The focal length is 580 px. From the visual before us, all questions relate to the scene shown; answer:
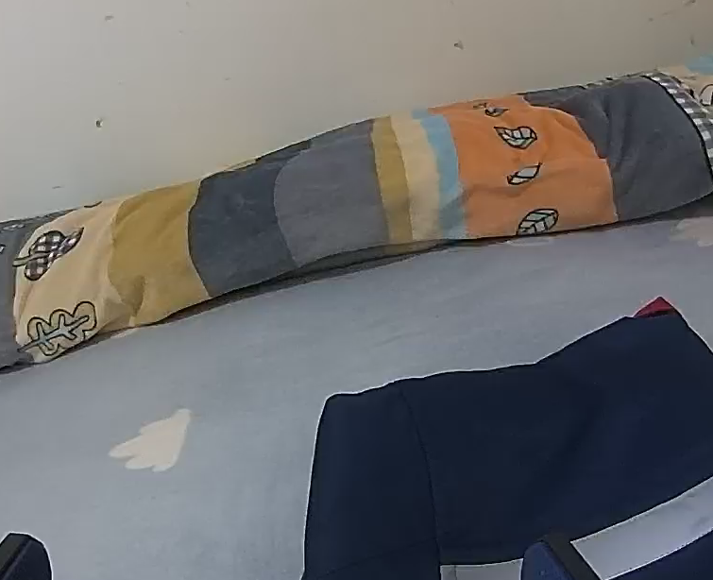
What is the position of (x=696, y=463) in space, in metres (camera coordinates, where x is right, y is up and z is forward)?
(0.164, -0.074, 0.233)

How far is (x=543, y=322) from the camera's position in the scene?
48.8 centimetres

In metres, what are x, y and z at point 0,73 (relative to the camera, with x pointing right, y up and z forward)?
(-0.745, 0.503, 1.033)

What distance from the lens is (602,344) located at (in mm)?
322

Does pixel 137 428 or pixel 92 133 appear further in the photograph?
pixel 92 133

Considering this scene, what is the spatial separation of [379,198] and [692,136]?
367mm

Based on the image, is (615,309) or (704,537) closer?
(704,537)

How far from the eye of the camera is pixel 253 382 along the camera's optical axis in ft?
1.702

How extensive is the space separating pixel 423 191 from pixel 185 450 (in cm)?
37.0

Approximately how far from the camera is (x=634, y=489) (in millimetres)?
238

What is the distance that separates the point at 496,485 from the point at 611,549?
0.064 m

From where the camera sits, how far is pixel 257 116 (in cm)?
113.0

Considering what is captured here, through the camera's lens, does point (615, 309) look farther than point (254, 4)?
No

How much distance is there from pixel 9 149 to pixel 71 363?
28.60 inches

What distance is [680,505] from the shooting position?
0.222 m

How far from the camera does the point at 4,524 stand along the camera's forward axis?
1.309 ft

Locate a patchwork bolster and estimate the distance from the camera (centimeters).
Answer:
(387,195), 63.6 centimeters

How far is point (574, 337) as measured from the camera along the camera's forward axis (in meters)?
0.455
